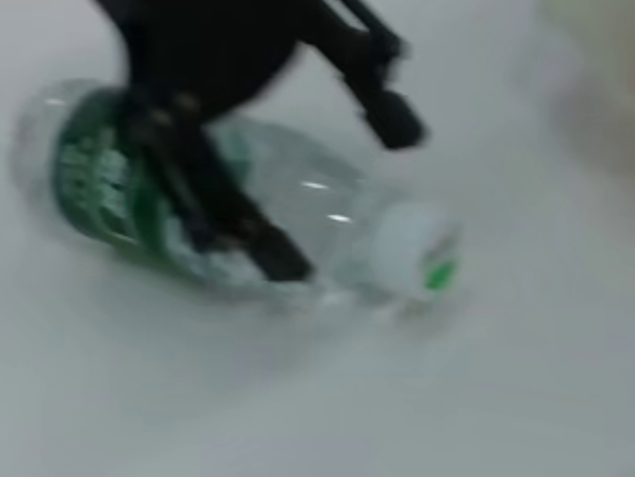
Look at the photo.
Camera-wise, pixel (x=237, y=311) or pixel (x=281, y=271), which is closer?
Pixel (x=281, y=271)
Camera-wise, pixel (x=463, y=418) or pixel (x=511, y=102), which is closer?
Pixel (x=463, y=418)
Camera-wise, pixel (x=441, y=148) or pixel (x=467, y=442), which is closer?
Pixel (x=467, y=442)
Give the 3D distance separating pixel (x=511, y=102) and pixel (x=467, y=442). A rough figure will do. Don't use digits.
Nineteen centimetres
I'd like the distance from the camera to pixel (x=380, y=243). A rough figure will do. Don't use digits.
Forty-one centimetres
